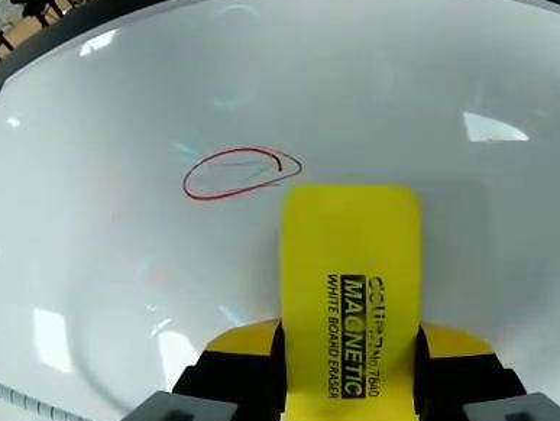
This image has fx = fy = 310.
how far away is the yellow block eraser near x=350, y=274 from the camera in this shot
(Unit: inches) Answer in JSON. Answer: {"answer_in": 3.5}
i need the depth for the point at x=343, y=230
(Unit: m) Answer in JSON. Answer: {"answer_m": 0.091}
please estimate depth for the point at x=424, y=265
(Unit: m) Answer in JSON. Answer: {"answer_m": 0.118}
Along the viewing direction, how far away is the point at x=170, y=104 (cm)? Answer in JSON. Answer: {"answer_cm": 16.4}
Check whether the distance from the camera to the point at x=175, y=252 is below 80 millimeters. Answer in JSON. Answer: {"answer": false}
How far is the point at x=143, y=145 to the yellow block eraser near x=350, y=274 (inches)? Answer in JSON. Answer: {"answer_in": 5.3}
